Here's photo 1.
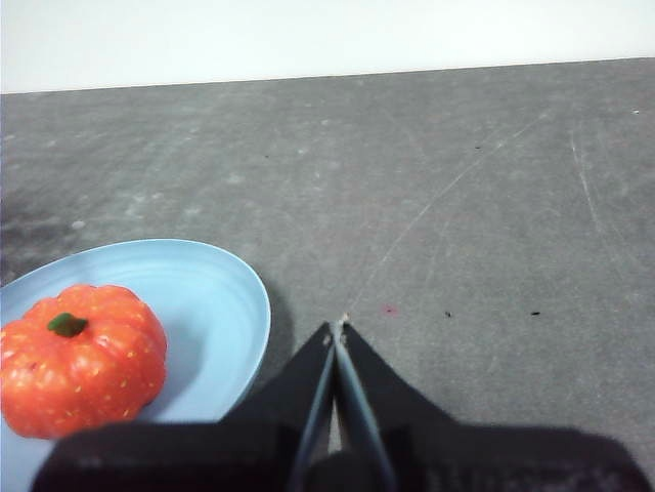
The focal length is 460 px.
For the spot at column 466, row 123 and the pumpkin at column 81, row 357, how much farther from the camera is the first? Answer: Looks like 32.4 centimeters.
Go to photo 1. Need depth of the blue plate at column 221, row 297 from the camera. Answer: Roughly 31.1 centimeters.
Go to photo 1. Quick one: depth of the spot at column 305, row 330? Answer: 29.1 centimeters.
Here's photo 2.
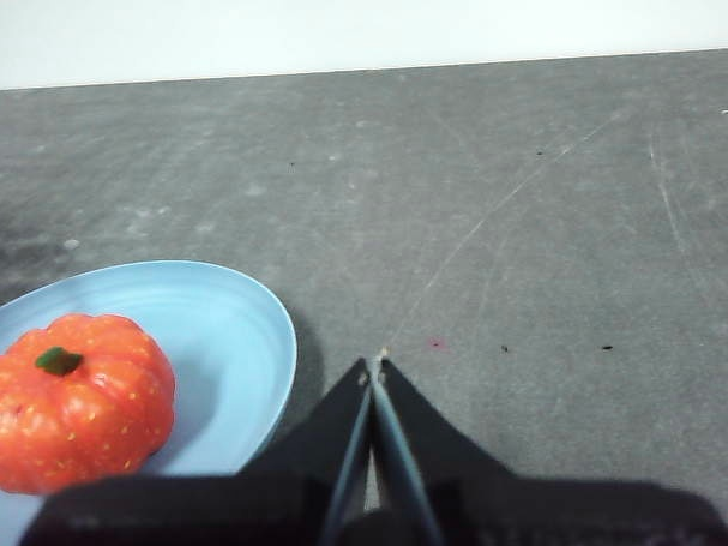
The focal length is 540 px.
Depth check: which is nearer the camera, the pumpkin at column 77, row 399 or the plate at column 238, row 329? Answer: The closer one is the pumpkin.
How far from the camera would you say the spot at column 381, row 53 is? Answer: Maybe 72.5 centimeters.
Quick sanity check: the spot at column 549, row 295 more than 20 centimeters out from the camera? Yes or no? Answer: yes
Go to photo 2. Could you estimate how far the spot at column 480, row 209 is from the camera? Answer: I'd say 41.0 centimeters.
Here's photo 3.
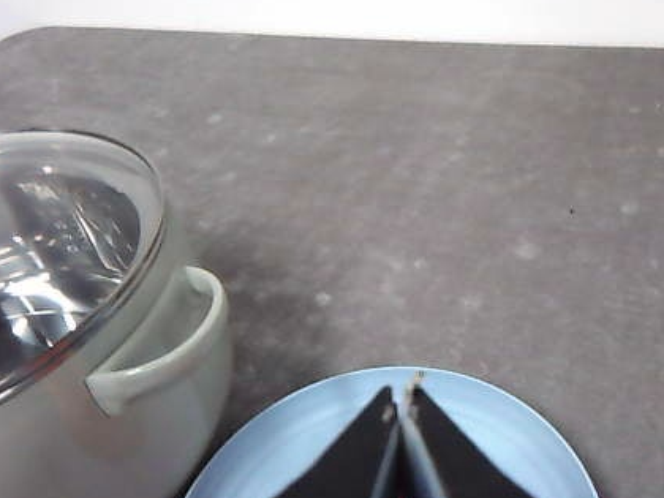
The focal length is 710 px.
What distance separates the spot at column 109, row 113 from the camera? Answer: Depth: 77.5 centimeters.
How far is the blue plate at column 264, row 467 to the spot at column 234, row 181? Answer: ~30.7 centimeters
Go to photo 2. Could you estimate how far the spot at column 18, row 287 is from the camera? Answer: 37.7 centimeters or so.
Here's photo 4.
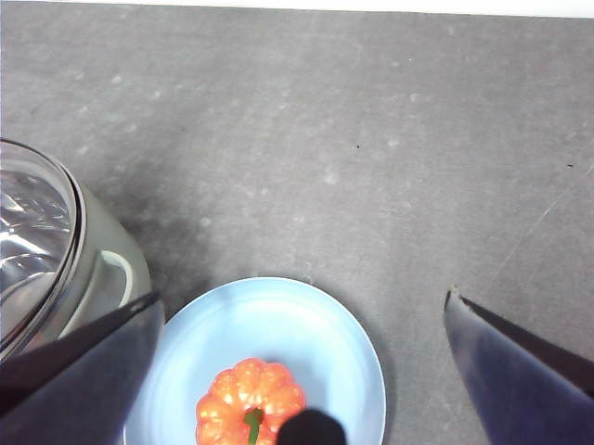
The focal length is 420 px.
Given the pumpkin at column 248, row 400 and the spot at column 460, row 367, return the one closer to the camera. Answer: The spot at column 460, row 367 is closest.
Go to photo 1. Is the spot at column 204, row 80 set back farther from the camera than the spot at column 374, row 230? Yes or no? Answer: yes
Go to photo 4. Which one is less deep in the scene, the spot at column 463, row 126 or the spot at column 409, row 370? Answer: The nearer one is the spot at column 409, row 370.
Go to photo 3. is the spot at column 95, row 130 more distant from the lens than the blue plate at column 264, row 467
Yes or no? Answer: yes
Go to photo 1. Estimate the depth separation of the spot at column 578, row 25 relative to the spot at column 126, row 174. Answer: The spot at column 578, row 25 is farther by 17.6 centimeters.
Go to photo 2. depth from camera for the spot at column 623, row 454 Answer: Its depth is about 23.5 centimeters.
